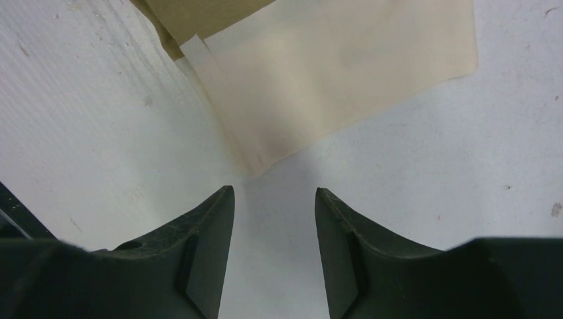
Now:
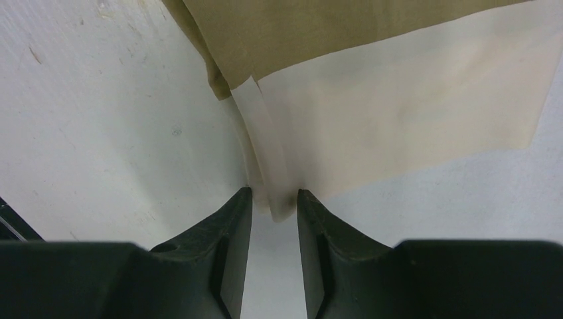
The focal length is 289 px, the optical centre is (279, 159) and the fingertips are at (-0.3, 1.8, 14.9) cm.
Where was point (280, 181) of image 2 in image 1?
[247, 139]
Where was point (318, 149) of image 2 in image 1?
[276, 102]
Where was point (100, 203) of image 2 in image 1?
[93, 184]
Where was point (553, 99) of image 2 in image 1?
[487, 22]
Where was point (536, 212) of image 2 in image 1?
[517, 146]
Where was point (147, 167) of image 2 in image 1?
[128, 142]
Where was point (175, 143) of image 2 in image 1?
[148, 115]
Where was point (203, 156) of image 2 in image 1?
[175, 123]
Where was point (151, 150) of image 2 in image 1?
[129, 124]
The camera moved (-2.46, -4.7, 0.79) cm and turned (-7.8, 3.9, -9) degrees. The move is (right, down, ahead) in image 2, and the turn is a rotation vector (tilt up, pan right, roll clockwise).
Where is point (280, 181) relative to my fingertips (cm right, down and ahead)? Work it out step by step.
Same point in image 1: (247, 139)
Lens distortion: small
Corrected for the turn = (247, 139) rotated by (7.8, -3.9, 9) degrees = (233, 92)
Shift in y = 92 − 181 = -89 px
Pixels from centre = 92 − 159 = -67 px
Depth = (focal length × move down − pixels from centre × move ahead) / shift = (289 × (-4.7) − (-67) × 0.79) / (-89) = (-1358.3 − (-52.93)) / (-89) = -1305.37 / (-89) = 14.7 cm
Right of the camera = (x − centre x) × depth / focal length = (280 − 279) × 14.7 / 289 = 0.1 cm
Down from the camera = (y − centre y) × depth / focal length = (181 − 159) × 14.7 / 289 = 1.1 cm
From the fingertips = (right, down, depth) − fingertips = (0.1, 1.1, 14.7) − (-0.3, 1.8, 14.9) = (0.4, -0.7, -0.2) cm
If I closed now, would that point be between the fingertips? yes
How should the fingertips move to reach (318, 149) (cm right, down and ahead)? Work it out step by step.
Same point in image 1: (276, 102)
Lens distortion: small
Corrected for the turn = (276, 102) rotated by (7.8, -3.9, 9) degrees = (268, 58)
Shift in y = 58 − 149 = -91 px
Pixels from centre = 58 − 159 = -101 px
Depth = (focal length × move down − pixels from centre × move ahead) / shift = (289 × (-4.7) − (-101) × 0.79) / (-91) = (-1358.3 − (-79.79)) / (-91) = -1278.51 / (-91) = 14.0 cm
Right of the camera = (x − centre x) × depth / focal length = (318 − 279) × 14.0 / 289 = 1.9 cm
Down from the camera = (y − centre y) × depth / focal length = (149 − 159) × 14.0 / 289 = -0.5 cm
From the fingertips = (right, down, depth) − fingertips = (1.9, -0.5, 14.0) − (-0.3, 1.8, 14.9) = (2.2, -2.3, -0.9) cm
If I closed now, would that point be between the fingertips? no
